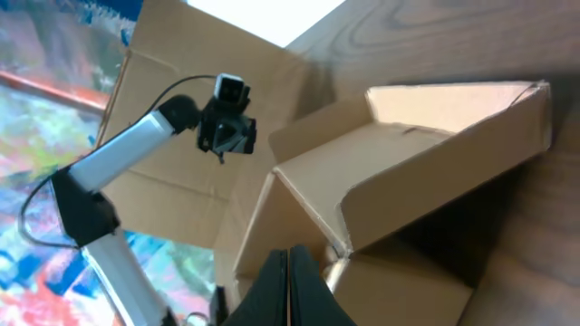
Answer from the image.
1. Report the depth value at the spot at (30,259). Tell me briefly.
The camera sees the spot at (30,259) at a depth of 100.3cm.
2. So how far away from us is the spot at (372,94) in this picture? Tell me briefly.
From the lens, the spot at (372,94) is about 32.9cm away.
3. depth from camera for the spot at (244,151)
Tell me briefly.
Along the camera's viewing axis, the spot at (244,151) is 50.4cm out.
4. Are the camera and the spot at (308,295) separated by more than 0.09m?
No
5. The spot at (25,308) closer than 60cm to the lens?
No
